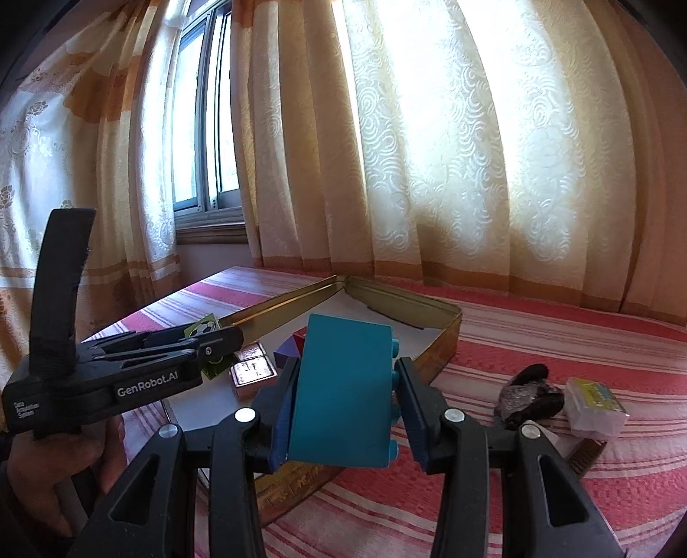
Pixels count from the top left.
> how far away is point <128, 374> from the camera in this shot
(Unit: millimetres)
About 83 mm from the camera.
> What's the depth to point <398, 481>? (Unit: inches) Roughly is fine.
About 6 in.
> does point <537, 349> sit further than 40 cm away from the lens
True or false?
false
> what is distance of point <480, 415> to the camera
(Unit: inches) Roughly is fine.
It's about 7 in away.
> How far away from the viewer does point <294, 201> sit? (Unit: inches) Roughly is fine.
Point <294, 201> sits about 20 in away.
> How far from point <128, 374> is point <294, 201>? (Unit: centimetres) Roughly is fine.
Looks like 48 cm.
